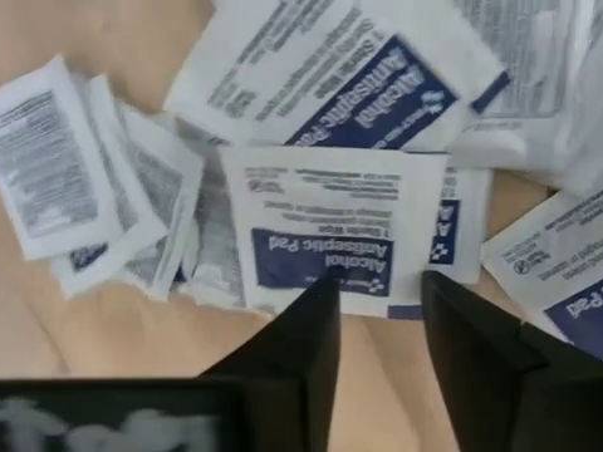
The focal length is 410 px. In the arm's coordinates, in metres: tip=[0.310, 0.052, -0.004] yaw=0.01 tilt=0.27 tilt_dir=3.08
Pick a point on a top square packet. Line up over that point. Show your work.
Top square packet: at (366, 295)
Spot straight below the gripper: (389, 293)
Gap right in the picture ~ -0.006 m
Gap up in the picture ~ 0.000 m
Picture right, in the arm's axes = (cos(yaw), sin(yaw)) = (cos(0.01), sin(0.01)) = (1.000, 0.010)
Picture up, in the arm's axes = (-sin(yaw), cos(yaw)) = (-0.010, 1.000)
Move = gap right * picture right + gap up * picture up = -0.006 * (1.000, 0.010) + 0.000 * (-0.010, 1.000) = (-0.006, 0.000) m
Target = tip + move = (0.310, 0.052) + (-0.006, 0.000) = (0.304, 0.052) m
Length of the move = sqrt((-0.006)**2 + 0.000**2) = 0.006 m
Lined up already (within 0.02 m)? 0.006 < 0.02, so yes
